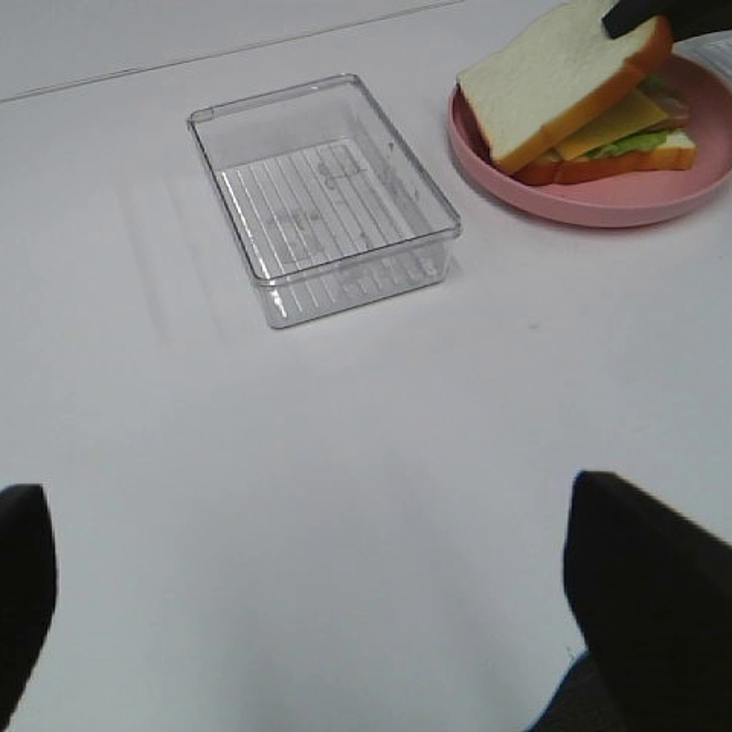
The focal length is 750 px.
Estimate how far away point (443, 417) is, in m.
0.423
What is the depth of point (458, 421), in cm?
42.0
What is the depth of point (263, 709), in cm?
32.9
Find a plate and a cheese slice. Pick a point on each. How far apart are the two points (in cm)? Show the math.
Plate: at (632, 199), depth ≈ 52.7 cm
Cheese slice: at (635, 113), depth ≈ 53.8 cm
Gap across the image ≈ 6.3 cm
Depth gap = 53.8 − 52.7 = 1.1 cm
Distance = √(gap across the image² + depth gap²) = √(6.3² + 1.1²) = 6.4 cm
